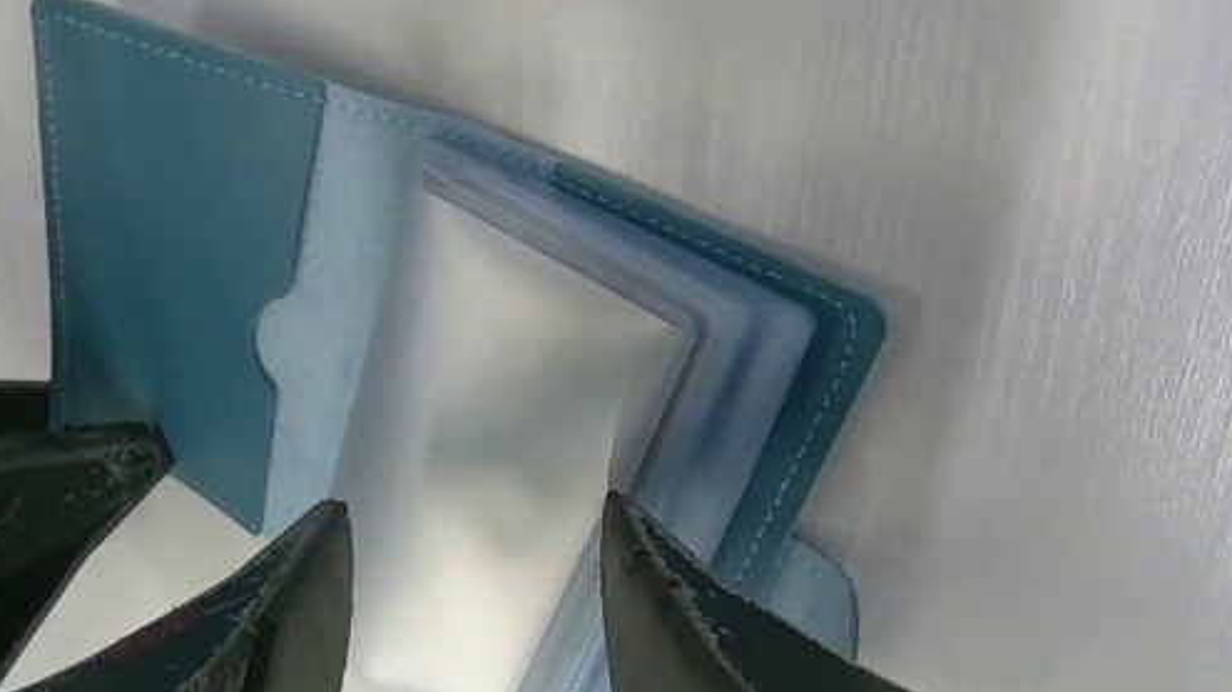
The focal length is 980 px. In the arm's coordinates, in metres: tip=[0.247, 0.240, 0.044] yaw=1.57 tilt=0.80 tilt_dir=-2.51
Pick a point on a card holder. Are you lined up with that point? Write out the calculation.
Card holder: at (158, 205)
Where the gripper would land, going straight down: (529, 488)
Error right in the picture ≈ -0.081 m
Error up in the picture ≈ 0.043 m
Picture right, in the arm's axes = (cos(yaw), sin(yaw)) = (cos(1.57), sin(1.57)) = (0.001, 1.000)
Picture up, in the arm's axes = (-sin(yaw), cos(yaw)) = (-1.000, 0.001)
Move = error right × picture right + error up × picture up = -0.081 × (0.001, 1.000) + 0.043 × (-1.000, 0.001) = (-0.043, -0.081) m
New position = tip + move = (0.247, 0.240) + (-0.043, -0.081) = (0.204, 0.159) m
Distance to move = √((-0.043)² + (-0.081)²) = 0.092 m
Lined up (within 0.02 m)? 0.092 ≥ 0.02, so no
